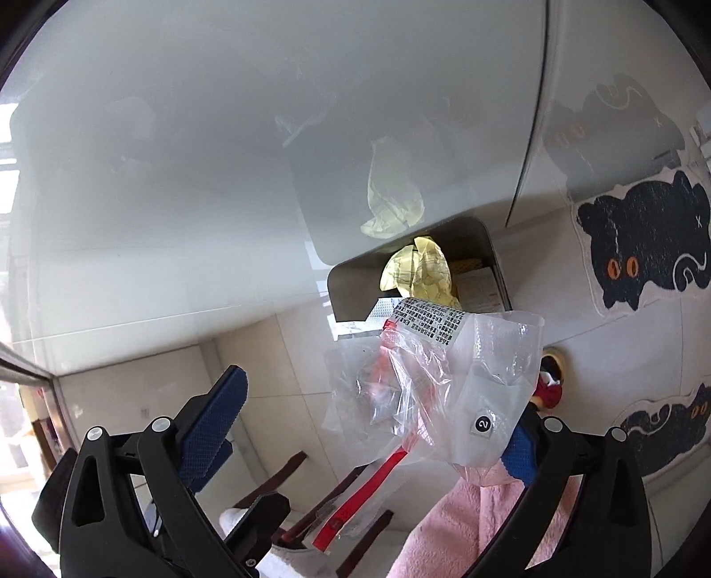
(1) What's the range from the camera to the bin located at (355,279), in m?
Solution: 0.360 m.
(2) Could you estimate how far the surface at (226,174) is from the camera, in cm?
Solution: 8.5 cm.
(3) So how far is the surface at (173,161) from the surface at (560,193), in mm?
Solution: 429 mm.
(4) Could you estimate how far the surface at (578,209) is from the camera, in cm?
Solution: 43.9 cm.
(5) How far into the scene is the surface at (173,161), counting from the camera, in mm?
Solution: 64 mm.
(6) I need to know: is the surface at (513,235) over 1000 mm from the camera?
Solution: Nope.
